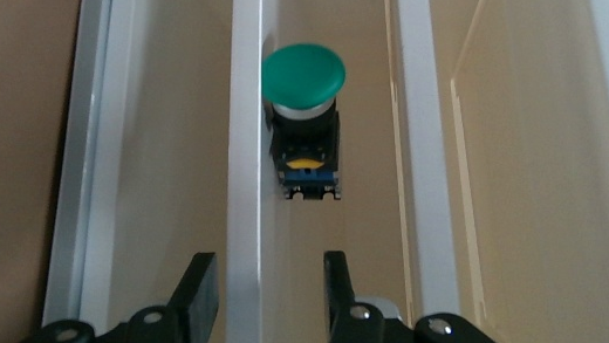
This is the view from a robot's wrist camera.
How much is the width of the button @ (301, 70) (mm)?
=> 34 mm
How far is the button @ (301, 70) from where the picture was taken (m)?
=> 0.192 m
